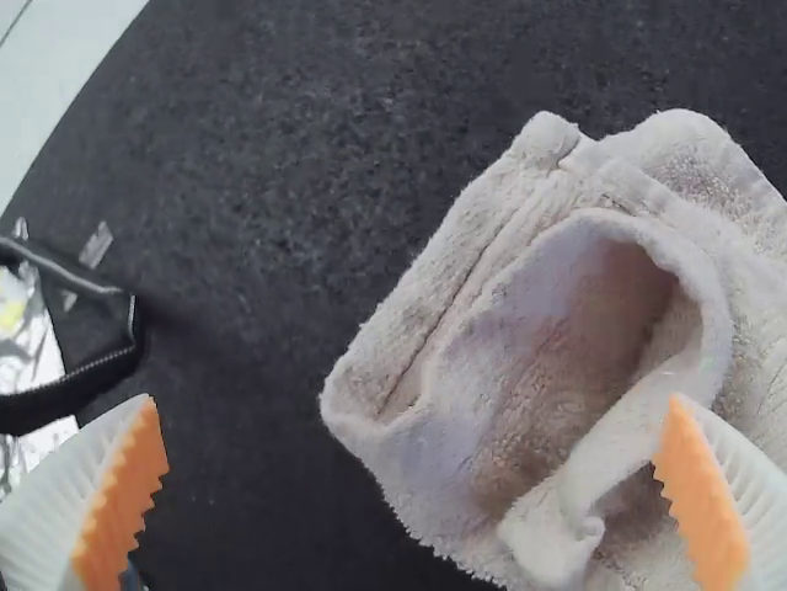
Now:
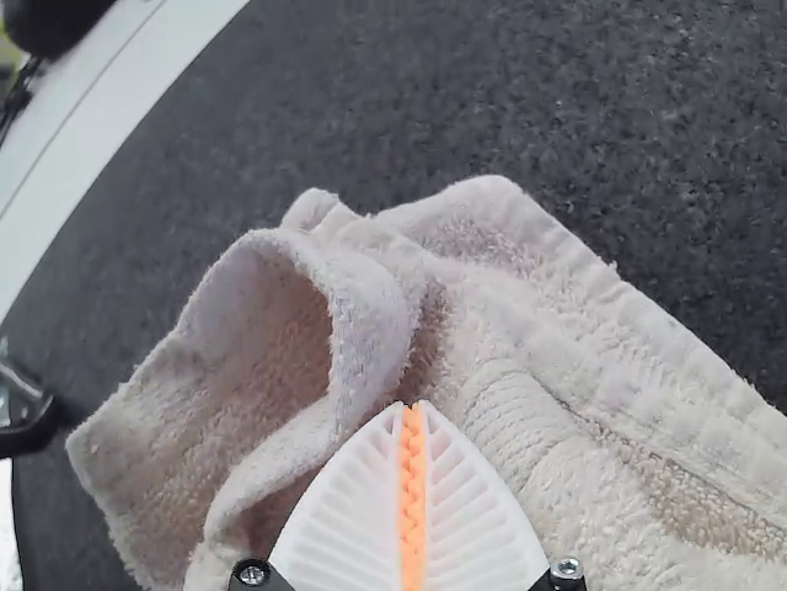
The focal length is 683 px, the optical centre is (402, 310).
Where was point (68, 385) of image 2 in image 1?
[133, 276]
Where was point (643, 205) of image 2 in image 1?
out of view
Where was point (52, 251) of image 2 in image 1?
[72, 120]
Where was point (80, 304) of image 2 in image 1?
[132, 181]
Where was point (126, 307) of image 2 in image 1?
[206, 186]
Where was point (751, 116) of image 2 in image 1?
out of view
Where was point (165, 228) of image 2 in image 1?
[246, 97]
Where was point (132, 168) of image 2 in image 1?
[174, 27]
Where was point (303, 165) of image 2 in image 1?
[433, 45]
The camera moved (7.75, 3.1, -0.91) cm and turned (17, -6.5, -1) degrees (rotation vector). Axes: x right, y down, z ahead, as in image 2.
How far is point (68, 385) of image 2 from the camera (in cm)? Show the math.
Match in image 1: (133, 276)
Lens distortion: too large to triangulate
Depth by eye ≈ 29.9 cm
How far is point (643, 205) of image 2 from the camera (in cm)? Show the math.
Match in image 1: out of view, so can't triangulate
Depth by eye ≈ 16.1 cm
